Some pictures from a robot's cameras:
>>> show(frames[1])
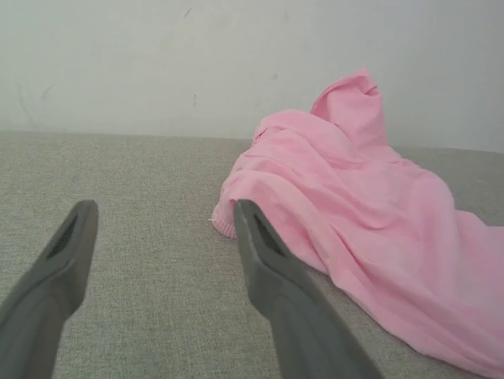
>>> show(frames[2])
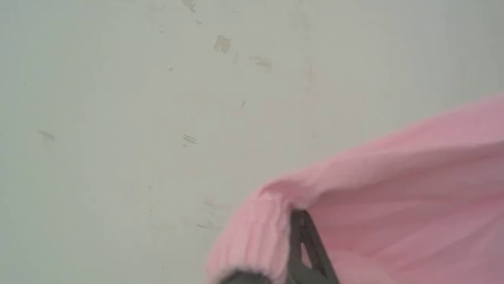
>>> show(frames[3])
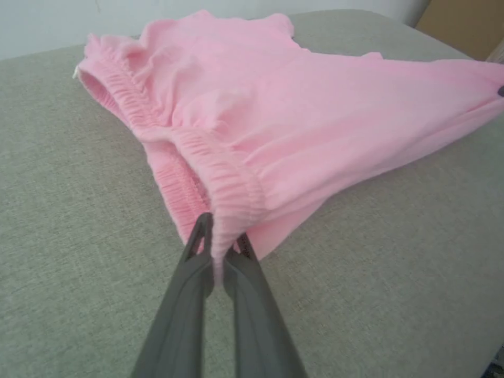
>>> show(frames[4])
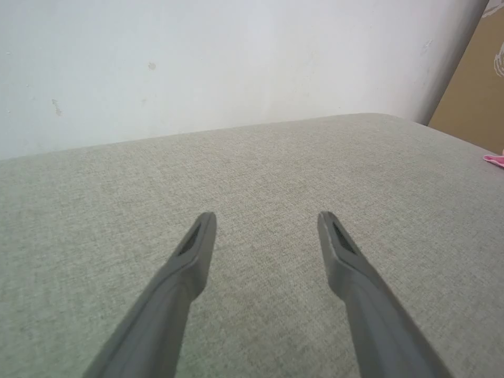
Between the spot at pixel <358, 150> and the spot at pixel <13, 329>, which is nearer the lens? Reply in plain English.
The spot at pixel <13, 329>, by the look of it.
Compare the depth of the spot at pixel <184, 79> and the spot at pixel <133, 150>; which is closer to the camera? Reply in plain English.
That's the spot at pixel <133, 150>.
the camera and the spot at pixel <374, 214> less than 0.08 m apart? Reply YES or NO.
NO
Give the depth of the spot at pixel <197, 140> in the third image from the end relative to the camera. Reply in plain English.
The spot at pixel <197, 140> in the third image from the end sits about 0.419 m away.
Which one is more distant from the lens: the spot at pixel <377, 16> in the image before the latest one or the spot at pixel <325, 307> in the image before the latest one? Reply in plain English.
The more distant is the spot at pixel <377, 16> in the image before the latest one.
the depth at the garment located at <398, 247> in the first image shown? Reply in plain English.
It's roughly 0.268 m from the lens.
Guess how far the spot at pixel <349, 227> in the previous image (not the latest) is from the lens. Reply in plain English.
Somewhere near 0.188 m.
